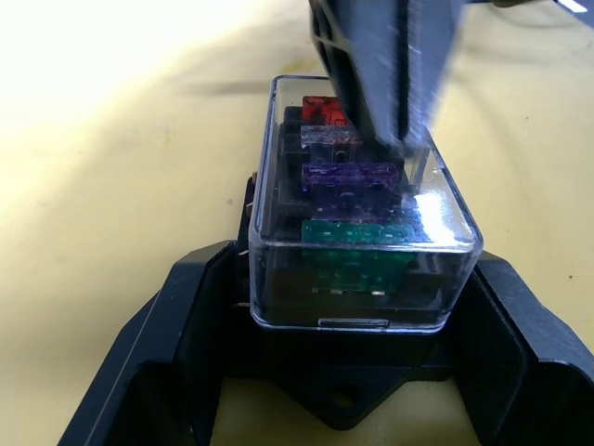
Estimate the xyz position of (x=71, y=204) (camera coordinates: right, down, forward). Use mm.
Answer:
(-75, -5, 126)

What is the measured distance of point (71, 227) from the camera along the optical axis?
0.388 ft

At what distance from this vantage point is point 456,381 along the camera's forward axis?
76 millimetres

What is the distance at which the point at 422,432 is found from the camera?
0.08m

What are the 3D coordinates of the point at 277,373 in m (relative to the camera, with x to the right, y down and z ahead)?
(-0.002, 0.031, 0.074)

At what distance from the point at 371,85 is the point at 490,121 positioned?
0.358ft

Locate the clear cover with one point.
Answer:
[444,220]

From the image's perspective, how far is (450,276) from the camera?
0.204 feet

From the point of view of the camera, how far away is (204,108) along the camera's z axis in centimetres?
17.0

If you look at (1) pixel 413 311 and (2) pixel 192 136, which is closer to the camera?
(1) pixel 413 311

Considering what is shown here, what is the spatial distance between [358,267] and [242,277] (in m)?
0.03

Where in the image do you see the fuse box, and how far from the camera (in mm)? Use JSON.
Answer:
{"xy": [339, 400], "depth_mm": 72}

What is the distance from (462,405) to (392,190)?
52 mm

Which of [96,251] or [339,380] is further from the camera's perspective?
[96,251]

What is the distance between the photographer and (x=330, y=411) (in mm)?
71

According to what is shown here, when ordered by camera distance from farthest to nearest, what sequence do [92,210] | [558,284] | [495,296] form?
[92,210], [558,284], [495,296]

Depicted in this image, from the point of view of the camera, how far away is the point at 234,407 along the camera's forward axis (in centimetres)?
8.2

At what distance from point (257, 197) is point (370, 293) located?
1.05 inches

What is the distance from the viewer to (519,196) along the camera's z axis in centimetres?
11.9
